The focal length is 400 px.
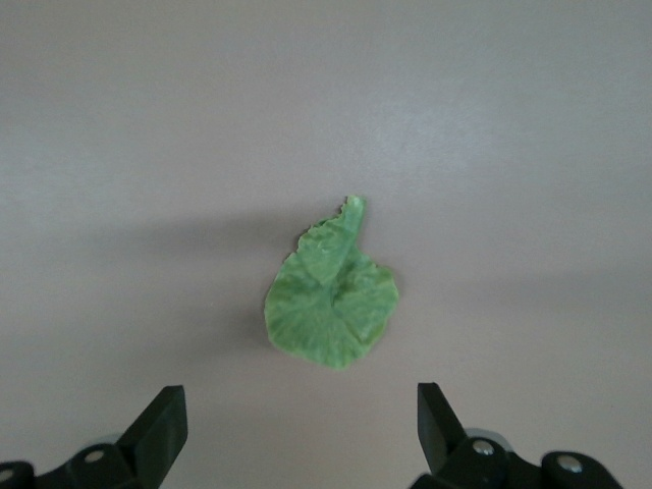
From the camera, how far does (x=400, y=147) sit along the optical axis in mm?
338

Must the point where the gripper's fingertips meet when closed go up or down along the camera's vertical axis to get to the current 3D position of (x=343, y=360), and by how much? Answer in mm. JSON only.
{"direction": "down", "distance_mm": 44}

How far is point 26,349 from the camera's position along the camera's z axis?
1.245 feet

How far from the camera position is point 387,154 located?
0.339 meters

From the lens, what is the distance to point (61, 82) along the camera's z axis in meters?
0.337

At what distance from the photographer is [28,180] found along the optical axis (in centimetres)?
35.2

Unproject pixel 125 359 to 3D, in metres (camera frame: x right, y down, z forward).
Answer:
(-0.196, 0.109, 0.378)

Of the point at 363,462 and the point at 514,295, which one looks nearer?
the point at 514,295

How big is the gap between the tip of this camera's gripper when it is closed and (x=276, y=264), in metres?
0.203

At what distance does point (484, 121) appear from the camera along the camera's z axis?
33.2 centimetres

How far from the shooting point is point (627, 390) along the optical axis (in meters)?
0.369

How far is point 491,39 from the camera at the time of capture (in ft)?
1.054

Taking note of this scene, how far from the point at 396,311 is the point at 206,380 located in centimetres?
19.5

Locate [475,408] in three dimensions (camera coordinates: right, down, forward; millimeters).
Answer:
(141, 155, 376)

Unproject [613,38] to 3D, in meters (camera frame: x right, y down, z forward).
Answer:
(0.232, -0.169, 0.318)

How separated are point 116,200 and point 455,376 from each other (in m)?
0.352

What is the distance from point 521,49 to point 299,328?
0.992ft

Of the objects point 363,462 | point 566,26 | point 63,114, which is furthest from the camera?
point 363,462

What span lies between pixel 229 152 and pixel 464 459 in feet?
0.996

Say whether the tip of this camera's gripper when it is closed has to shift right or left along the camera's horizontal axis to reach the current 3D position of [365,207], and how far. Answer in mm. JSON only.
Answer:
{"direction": "right", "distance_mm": 43}

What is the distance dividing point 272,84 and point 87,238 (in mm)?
219

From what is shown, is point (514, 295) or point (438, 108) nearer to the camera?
point (438, 108)

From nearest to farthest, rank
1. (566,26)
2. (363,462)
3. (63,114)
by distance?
(566,26)
(63,114)
(363,462)

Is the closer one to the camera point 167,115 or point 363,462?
point 167,115

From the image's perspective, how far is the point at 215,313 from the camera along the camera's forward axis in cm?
36.7

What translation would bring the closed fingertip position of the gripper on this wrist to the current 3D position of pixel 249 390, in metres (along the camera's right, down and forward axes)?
(-0.066, 0.080, 0.216)

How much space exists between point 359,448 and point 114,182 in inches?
13.41
